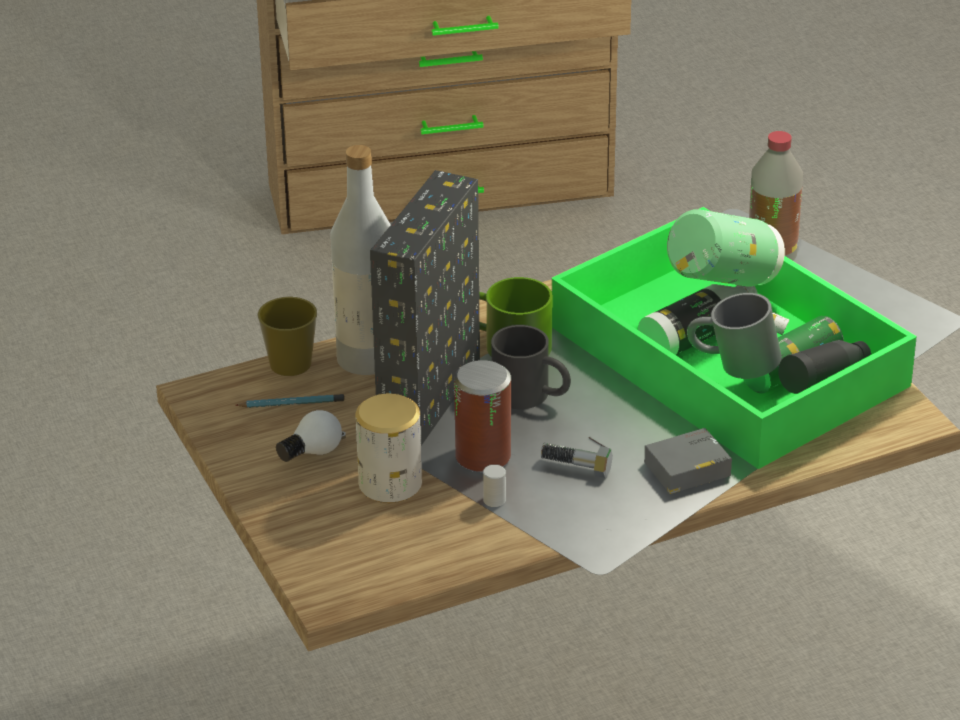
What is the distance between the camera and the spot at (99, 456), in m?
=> about 4.14 metres
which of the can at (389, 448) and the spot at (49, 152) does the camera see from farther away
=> the spot at (49, 152)
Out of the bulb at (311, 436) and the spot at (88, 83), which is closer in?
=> the bulb at (311, 436)
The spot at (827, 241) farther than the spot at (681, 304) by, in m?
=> about 1.39 metres
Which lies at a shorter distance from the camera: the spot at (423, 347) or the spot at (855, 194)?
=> the spot at (423, 347)
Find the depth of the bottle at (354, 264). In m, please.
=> about 3.13 metres
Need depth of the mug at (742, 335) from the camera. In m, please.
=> about 3.08 metres
